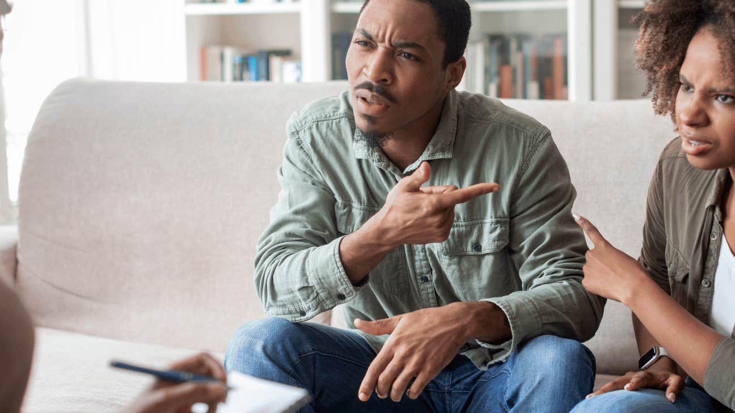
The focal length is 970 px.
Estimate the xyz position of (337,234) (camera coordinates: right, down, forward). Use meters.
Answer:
(-0.05, 0.05, 1.58)

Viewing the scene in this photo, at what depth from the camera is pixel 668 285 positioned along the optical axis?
4.66 feet

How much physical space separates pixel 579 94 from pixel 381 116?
5.15ft

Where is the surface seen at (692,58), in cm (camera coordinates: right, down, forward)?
(42, -19, 122)

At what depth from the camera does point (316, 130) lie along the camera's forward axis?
63.1 inches

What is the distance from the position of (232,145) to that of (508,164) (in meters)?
0.66

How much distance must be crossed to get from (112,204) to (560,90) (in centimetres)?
152

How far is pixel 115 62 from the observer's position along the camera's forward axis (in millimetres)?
3370

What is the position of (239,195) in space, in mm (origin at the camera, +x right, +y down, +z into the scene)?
(-251, -22, 1932)

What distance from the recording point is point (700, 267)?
1314 mm

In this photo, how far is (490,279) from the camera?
5.01ft

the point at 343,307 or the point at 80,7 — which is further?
the point at 80,7

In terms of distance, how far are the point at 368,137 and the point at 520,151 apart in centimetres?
24

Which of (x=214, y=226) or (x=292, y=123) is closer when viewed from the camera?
(x=292, y=123)

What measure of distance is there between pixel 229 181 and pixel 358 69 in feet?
1.77

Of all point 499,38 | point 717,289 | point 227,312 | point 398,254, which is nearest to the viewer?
point 717,289

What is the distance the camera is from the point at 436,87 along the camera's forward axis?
1.53 metres

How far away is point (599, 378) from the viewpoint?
66.4 inches

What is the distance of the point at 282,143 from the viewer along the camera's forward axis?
194 centimetres

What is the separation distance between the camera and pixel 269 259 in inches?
59.7

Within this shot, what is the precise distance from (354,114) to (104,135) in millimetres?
692

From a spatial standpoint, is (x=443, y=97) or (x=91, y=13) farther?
(x=91, y=13)

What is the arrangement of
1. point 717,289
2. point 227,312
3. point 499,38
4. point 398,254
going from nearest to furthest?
point 717,289 → point 398,254 → point 227,312 → point 499,38
